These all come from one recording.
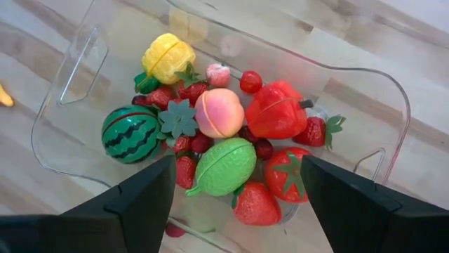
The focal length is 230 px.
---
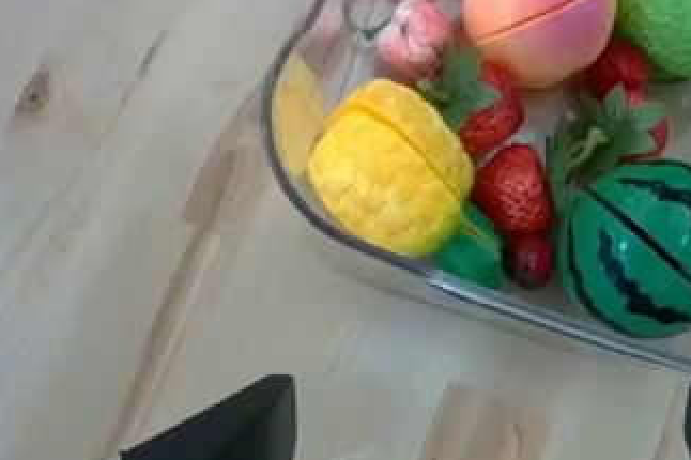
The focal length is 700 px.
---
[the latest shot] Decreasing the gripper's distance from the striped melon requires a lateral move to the right.
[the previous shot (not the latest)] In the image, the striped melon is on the left.
